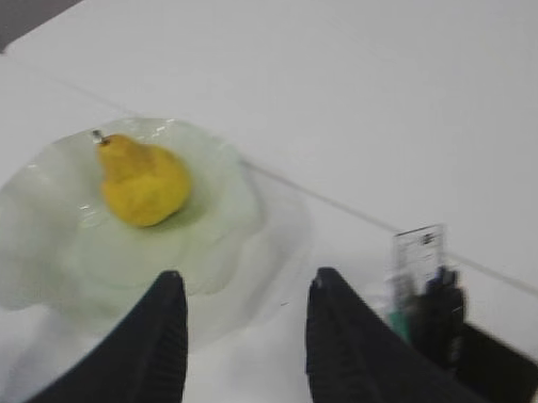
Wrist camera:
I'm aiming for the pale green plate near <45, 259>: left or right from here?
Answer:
left
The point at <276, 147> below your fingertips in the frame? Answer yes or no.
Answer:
No.
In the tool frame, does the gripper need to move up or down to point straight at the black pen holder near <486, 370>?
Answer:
down
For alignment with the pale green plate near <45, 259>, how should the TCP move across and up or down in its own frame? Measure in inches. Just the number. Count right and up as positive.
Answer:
[-6.3, -6.8]
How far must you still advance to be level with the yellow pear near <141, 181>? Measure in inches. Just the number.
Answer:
11.2
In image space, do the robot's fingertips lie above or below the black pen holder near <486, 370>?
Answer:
Above.
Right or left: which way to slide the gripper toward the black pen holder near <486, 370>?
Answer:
right
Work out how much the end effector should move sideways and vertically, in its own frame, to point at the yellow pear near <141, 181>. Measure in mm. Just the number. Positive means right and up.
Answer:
[-77, -107]
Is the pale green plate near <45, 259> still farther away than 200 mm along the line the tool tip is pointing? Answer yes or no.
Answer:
Yes.
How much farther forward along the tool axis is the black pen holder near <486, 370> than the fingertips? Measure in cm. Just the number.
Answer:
7.7
